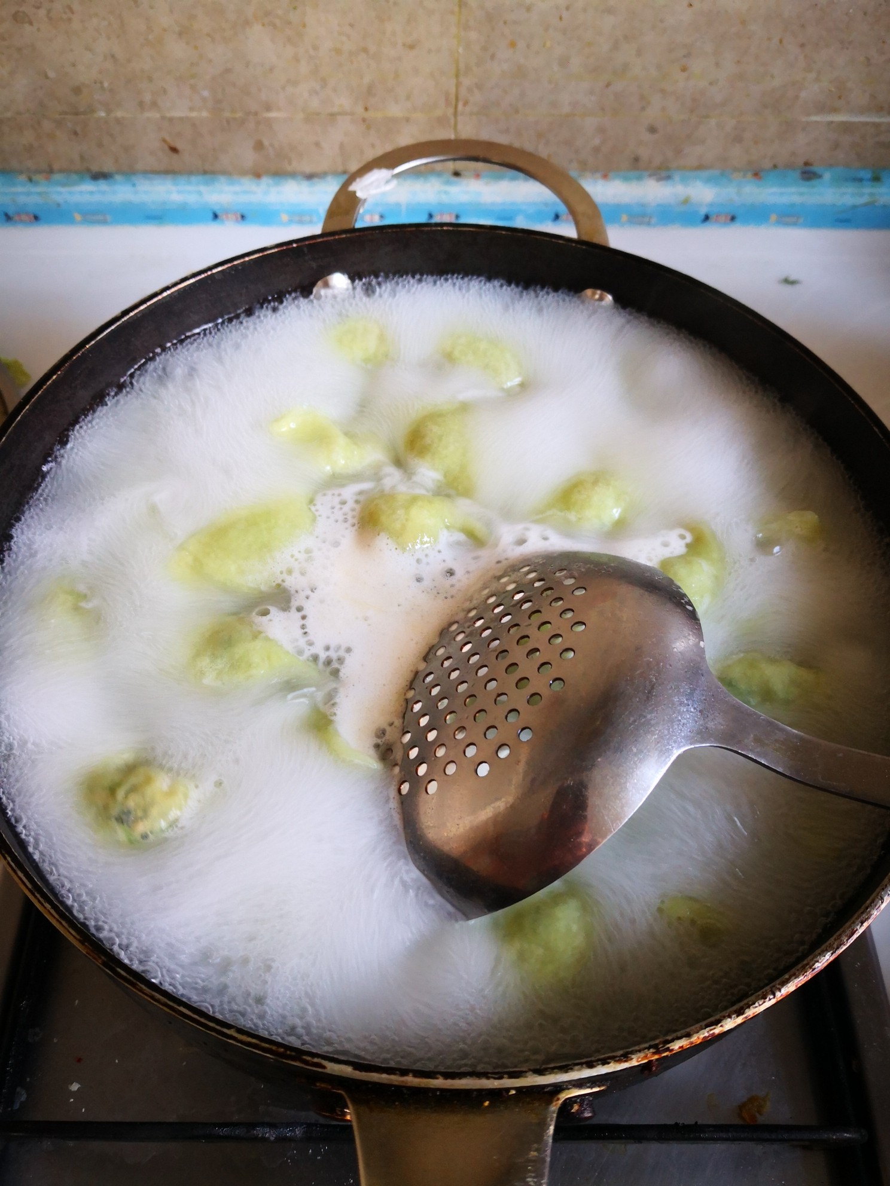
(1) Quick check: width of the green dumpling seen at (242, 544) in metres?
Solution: 0.033
